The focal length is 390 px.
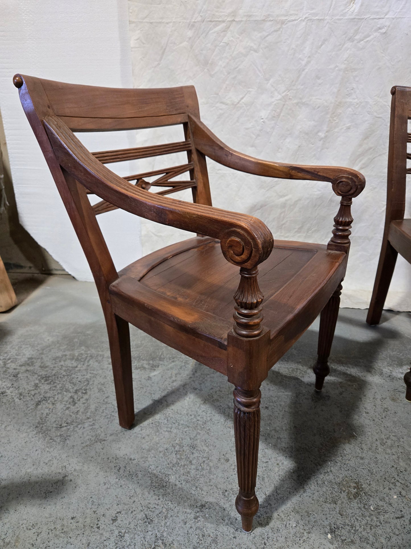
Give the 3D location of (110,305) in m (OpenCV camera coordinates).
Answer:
(-0.24, 0.08, 0.96)

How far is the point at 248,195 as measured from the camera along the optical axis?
5.86 ft

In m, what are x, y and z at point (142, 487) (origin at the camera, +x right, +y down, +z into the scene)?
(-0.16, 0.53, 0.96)

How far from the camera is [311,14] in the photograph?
1.51 meters

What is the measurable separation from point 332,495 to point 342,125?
139 cm

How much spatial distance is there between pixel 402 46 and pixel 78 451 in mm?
1819

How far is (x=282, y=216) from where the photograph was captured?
5.95 ft

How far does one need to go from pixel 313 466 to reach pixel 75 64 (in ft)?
5.89

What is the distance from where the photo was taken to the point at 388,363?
142 centimetres

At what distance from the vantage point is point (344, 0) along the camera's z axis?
4.85 ft

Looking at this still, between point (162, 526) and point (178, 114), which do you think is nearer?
point (162, 526)

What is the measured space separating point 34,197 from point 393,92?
164cm

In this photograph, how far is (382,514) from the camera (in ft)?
2.94

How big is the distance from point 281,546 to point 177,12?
1.82 metres

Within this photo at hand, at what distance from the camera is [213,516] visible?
90cm

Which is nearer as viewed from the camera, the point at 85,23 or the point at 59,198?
the point at 85,23

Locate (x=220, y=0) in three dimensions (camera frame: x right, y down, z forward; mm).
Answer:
(60, -1075, 1523)

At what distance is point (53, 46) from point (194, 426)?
166 cm

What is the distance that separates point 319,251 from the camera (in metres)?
1.08

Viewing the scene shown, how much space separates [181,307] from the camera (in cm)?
83

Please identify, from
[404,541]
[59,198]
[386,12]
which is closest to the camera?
[404,541]

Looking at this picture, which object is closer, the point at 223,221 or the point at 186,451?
the point at 223,221

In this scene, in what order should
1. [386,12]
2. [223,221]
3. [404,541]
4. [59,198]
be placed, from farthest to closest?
[59,198] → [386,12] → [404,541] → [223,221]
